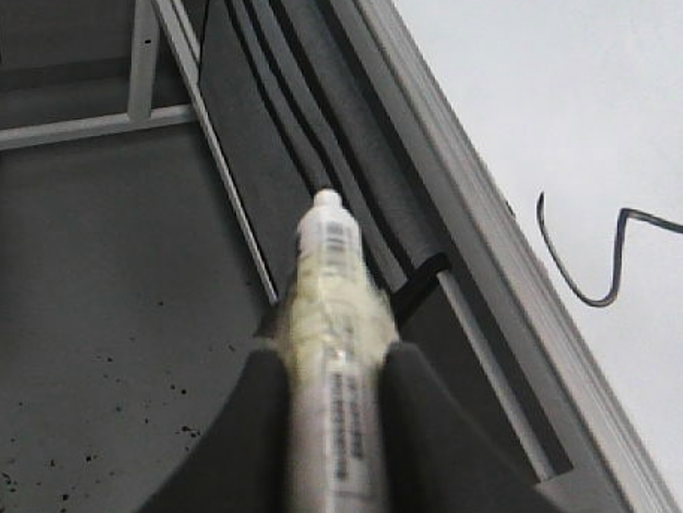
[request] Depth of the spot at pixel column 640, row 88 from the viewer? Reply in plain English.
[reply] The spot at pixel column 640, row 88 sits 0.325 m from the camera.
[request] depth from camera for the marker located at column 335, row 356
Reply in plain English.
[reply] The marker located at column 335, row 356 appears at a camera distance of 0.111 m.
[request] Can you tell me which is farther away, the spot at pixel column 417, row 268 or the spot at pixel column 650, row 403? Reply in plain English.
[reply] When the spot at pixel column 417, row 268 and the spot at pixel column 650, row 403 are compared by camera distance, the farther is the spot at pixel column 417, row 268.
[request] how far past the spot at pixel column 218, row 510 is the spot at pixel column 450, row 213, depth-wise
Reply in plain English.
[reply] The range offset of the spot at pixel column 450, row 213 beyond the spot at pixel column 218, row 510 is 0.339 m.
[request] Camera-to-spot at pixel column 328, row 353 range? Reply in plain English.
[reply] The distance from the camera to the spot at pixel column 328, row 353 comes out to 0.112 m.
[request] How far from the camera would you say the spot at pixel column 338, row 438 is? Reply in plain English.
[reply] Looking through the camera, the spot at pixel column 338, row 438 is about 0.096 m away.
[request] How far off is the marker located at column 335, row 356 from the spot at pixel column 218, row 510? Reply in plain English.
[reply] distance from the spot at pixel column 218, row 510 to the marker located at column 335, row 356 is roughly 0.040 m
